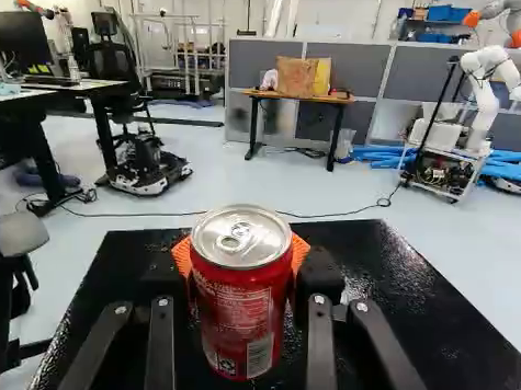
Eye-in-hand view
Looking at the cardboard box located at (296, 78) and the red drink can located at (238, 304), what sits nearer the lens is the red drink can.
